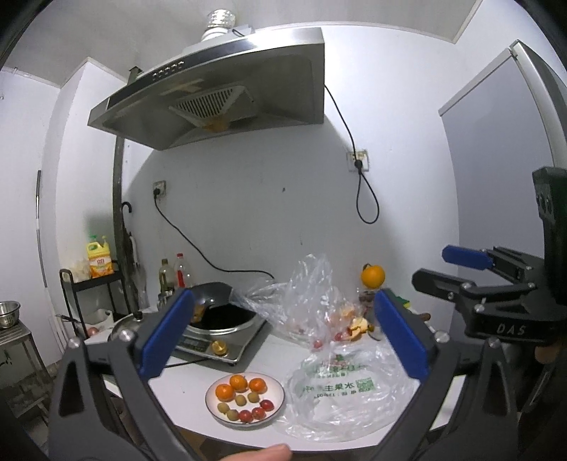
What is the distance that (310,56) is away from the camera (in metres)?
0.429

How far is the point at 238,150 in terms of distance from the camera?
960 mm

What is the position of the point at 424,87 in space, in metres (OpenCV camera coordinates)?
(0.768, -0.762, 0.794)

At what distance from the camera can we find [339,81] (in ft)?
2.853

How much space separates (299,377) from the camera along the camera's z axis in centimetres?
42.7

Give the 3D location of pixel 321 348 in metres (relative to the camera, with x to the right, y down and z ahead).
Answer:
(0.119, 0.361, 0.582)

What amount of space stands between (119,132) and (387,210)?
4.027 ft

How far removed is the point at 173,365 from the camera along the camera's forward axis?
1.639 feet

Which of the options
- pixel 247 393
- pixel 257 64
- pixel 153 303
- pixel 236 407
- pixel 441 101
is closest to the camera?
pixel 236 407

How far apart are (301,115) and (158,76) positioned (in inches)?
23.37

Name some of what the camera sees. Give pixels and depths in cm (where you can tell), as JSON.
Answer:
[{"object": "white plate", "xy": [212, 407], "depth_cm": 32.7}, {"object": "big orange", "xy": [372, 276], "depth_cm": 75.2}, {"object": "printed clear plastic bag", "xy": [340, 393]}, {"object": "fridge", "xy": [496, 170]}, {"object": "steel range hood", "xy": [212, 88], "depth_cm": 63.0}, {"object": "black wok", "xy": [221, 308], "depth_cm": 71.0}]

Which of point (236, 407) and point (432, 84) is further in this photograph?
point (432, 84)

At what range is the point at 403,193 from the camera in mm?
846

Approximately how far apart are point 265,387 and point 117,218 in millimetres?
1174

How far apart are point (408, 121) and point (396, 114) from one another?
0.228 ft

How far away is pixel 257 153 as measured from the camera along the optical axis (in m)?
0.946

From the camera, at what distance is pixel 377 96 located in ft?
2.769

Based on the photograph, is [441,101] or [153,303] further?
[153,303]
